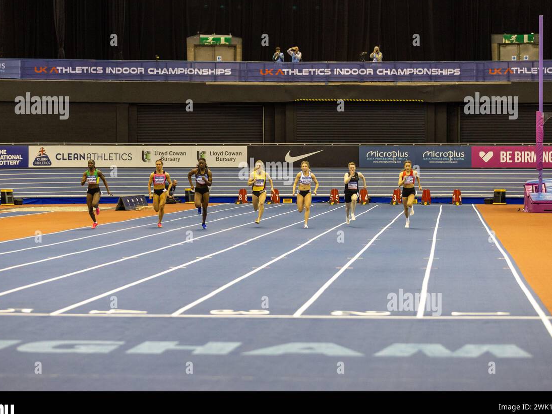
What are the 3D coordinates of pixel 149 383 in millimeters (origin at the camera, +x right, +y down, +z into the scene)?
(-1000, 1397, 5682)

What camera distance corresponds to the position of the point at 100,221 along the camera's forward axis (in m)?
24.9

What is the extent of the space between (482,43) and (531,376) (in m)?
42.1

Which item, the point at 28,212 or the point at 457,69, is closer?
the point at 28,212

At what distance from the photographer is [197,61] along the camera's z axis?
40.5 metres

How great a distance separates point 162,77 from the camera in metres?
40.4

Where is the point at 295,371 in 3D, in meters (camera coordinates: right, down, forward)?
(0.16, 1.38, 6.07)

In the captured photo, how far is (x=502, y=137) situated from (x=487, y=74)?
151 inches

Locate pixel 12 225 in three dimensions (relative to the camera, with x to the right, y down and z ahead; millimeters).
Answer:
(-8600, 592, 23313)

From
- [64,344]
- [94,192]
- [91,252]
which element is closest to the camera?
[64,344]

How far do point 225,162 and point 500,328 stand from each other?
1215 inches

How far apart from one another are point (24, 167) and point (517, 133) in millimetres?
27110

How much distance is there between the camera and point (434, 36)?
4507cm

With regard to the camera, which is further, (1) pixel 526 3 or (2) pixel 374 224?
(1) pixel 526 3

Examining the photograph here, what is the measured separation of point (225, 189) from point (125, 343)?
102 ft

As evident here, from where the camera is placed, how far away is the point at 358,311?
8.77m

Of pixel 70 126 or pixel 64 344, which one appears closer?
pixel 64 344

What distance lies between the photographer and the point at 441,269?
12.7m

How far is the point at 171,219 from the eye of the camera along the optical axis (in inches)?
1016

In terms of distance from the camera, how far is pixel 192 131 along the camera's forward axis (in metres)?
41.5

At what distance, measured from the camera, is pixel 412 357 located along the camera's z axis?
21.5ft

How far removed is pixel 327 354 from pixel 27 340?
304 centimetres
